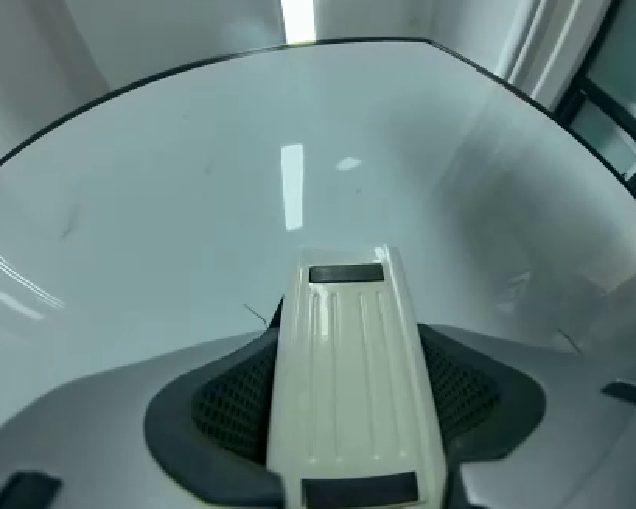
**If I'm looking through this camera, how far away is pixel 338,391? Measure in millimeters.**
70

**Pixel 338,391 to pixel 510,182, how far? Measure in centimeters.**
19.8

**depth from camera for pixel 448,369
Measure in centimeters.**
6.5

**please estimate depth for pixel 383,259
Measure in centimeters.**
10.1

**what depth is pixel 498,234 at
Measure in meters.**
0.126

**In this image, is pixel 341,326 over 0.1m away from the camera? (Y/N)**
N

